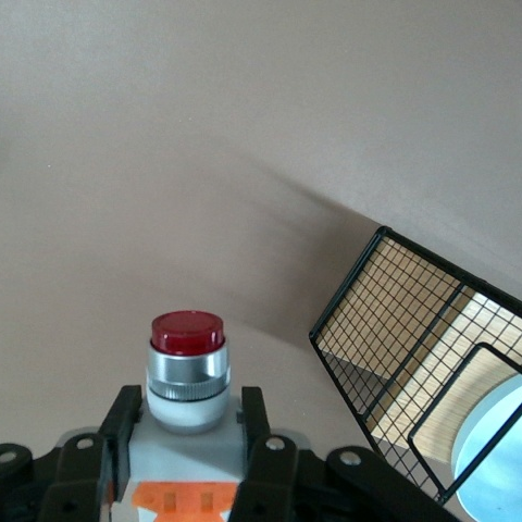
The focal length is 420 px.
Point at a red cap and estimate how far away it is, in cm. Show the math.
Position in the image: (187, 332)
Endpoints: (152, 333), (223, 333)
Span in pixels = 223 - 152 = 71 px
True span: about 2.3 cm
Depth = focal length * true span / span in pixels = 420 * 2.3 / 71 = 13.6 cm
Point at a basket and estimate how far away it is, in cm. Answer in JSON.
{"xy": [410, 348], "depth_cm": 36.4}
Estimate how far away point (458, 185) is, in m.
0.46
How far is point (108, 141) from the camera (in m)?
0.41
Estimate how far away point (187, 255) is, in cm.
46.2
